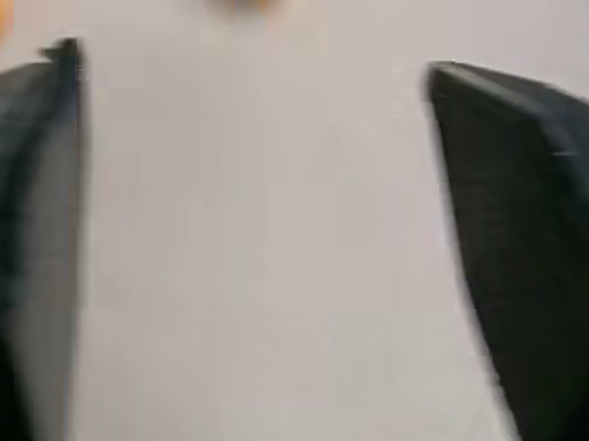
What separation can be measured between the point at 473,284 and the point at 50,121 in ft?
0.166

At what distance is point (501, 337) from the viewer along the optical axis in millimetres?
84

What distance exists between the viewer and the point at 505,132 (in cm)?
8.0

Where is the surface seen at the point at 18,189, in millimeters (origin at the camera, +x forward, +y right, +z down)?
(62, -23, -3)

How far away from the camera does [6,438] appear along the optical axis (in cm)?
6.2

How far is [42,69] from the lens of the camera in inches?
3.19

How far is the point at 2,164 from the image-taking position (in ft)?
0.208

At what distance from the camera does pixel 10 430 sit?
0.062 m

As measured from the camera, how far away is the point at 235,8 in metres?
0.194

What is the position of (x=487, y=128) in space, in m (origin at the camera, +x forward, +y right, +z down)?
(0.085, 0.020, -0.010)

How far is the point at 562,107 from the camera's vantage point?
0.076m

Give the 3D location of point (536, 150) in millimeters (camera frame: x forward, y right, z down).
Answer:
(74, 22, -7)

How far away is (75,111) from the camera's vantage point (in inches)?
3.29
